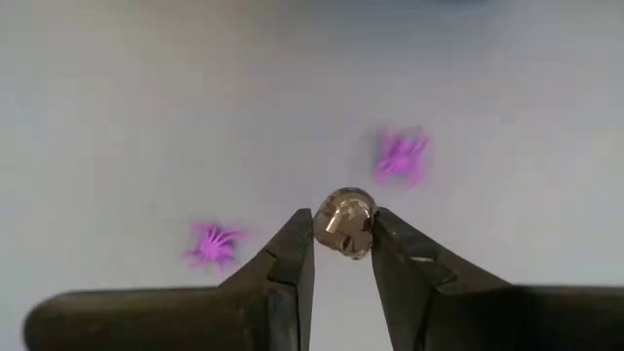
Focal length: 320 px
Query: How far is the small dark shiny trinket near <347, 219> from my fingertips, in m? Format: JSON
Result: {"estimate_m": 0.011}
